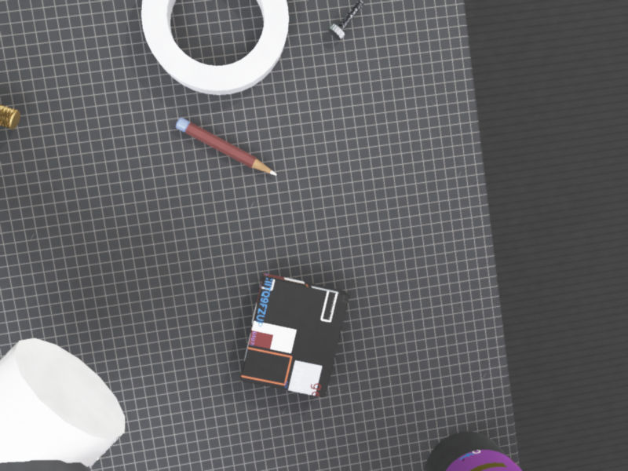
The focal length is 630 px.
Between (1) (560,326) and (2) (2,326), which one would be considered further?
(1) (560,326)

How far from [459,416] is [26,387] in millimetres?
367

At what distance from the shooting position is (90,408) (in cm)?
38.9

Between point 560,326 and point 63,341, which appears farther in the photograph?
point 560,326

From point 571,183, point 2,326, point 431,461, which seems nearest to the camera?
point 2,326

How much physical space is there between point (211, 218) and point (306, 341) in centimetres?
12.9

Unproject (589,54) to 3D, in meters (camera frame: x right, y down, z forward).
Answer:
(0.528, -0.346, 1.213)

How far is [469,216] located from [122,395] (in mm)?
333

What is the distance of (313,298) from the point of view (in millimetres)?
515

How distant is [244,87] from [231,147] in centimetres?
4.9

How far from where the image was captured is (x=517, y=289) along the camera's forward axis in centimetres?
123.3

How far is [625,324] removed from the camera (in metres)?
1.26

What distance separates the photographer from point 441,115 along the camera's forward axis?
21.39 inches

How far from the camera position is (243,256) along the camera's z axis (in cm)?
53.5

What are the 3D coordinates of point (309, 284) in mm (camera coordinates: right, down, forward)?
(-4, 41, 532)

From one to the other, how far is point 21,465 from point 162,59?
0.30m

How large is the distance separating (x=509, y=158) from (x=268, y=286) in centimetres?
83.5

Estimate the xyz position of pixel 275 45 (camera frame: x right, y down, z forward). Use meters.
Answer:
(-0.030, -0.150, 0.501)

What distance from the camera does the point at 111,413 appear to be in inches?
16.00

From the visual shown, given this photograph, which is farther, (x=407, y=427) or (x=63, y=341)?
(x=407, y=427)

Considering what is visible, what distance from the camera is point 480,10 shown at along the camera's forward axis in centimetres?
118.5

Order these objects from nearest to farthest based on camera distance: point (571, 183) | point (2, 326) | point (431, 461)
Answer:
point (2, 326), point (431, 461), point (571, 183)

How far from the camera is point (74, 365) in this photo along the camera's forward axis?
0.42m
